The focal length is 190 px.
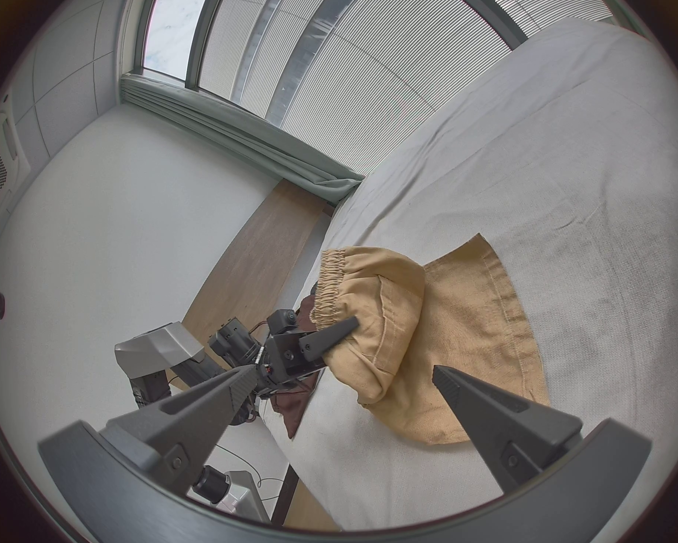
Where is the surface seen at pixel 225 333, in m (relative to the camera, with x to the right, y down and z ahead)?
(-0.160, 0.086, 0.239)

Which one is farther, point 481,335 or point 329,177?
point 329,177

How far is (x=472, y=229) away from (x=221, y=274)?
3.533 ft

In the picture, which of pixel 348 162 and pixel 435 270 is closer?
pixel 435 270

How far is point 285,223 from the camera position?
1220 mm

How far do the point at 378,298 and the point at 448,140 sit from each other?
0.606 metres

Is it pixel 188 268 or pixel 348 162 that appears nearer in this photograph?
pixel 188 268

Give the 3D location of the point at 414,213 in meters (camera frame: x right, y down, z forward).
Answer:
(0.194, -0.148, 0.463)

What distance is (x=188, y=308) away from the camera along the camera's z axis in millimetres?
803

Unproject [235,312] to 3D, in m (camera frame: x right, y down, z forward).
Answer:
(-0.524, 0.208, 0.894)

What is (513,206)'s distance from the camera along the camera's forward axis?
0.716 ft

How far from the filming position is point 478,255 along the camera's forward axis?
0.232 metres

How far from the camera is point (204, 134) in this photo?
1.042 m

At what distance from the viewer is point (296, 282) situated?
1120 mm

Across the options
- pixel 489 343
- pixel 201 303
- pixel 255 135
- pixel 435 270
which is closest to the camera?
pixel 489 343

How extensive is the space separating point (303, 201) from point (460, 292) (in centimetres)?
131.4

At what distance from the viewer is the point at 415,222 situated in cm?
44.0

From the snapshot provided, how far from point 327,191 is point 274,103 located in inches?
28.25

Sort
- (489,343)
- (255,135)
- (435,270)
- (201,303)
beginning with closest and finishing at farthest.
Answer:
(489,343)
(435,270)
(201,303)
(255,135)

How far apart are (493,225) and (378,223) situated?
412mm

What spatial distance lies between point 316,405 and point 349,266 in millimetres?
385

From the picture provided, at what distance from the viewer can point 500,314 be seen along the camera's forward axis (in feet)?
0.578

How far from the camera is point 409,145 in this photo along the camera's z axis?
0.769 metres
